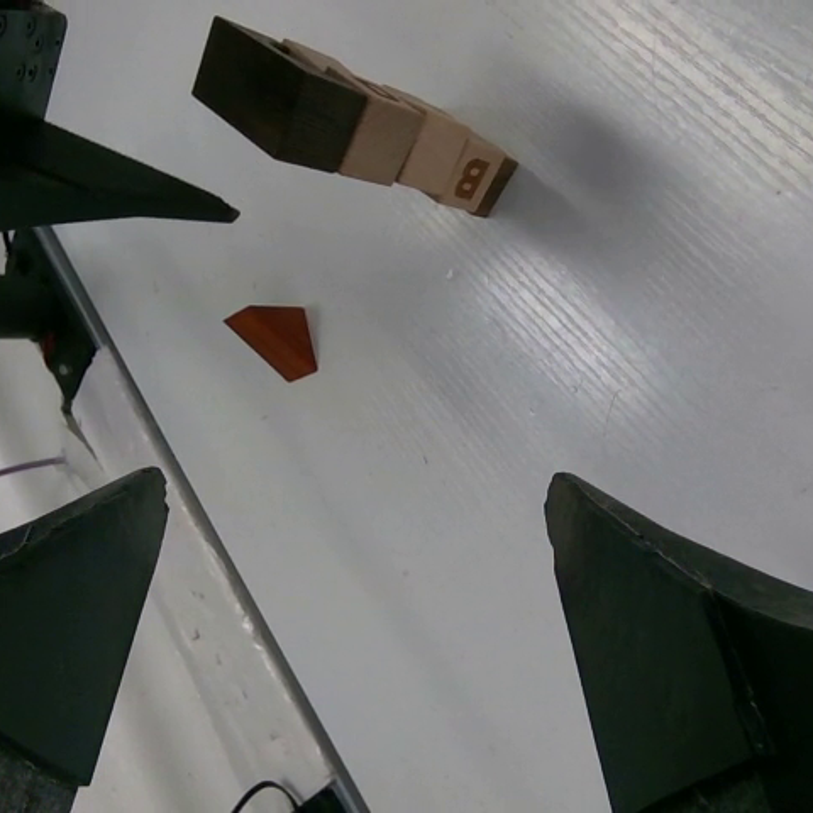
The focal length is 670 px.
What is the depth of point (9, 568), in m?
0.090
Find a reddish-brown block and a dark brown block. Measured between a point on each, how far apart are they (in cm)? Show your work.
Reddish-brown block: pixel (275, 331), depth ≈ 40.1 cm
Dark brown block: pixel (293, 110), depth ≈ 21.8 cm
Gap across the image ≈ 6.3 cm
Depth gap = 40.1 − 21.8 = 18.3 cm
Distance = √(gap across the image² + depth gap²) = √(6.3² + 18.3²) = 19.4 cm
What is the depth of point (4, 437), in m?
0.799
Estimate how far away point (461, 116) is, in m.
0.330
